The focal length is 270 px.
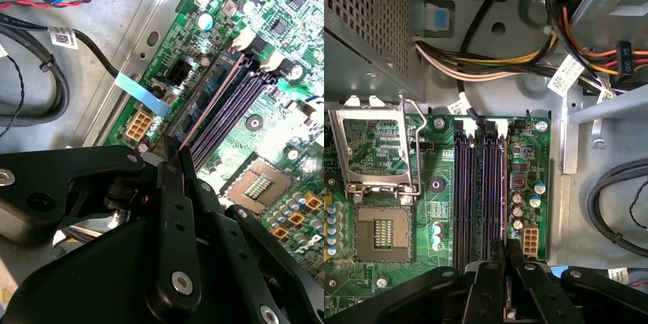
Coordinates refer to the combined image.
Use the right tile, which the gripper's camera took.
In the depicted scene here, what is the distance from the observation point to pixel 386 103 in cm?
16.2

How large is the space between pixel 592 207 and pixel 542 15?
146mm

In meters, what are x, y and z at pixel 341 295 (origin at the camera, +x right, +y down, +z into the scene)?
(-0.107, 0.099, 0.194)

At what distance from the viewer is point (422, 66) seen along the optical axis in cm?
19.1

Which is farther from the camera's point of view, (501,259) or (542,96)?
(542,96)

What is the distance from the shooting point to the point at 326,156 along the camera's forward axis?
0.189m

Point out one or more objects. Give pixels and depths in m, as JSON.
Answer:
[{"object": "board", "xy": [433, 158], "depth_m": 0.189}]

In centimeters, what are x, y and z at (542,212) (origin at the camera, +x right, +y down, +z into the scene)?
(4.1, 3.7, 19.3)

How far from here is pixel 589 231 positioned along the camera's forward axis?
0.208 m

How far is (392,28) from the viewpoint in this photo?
13.0 centimetres

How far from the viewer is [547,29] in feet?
0.542

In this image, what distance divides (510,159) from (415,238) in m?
0.089

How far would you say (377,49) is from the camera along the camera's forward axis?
11.3 centimetres

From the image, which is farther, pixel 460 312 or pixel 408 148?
pixel 408 148

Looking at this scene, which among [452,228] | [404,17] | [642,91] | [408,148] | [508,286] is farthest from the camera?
[452,228]

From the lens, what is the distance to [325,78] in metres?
0.128

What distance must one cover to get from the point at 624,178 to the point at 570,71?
0.293 feet

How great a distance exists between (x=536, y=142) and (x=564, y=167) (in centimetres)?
2.9
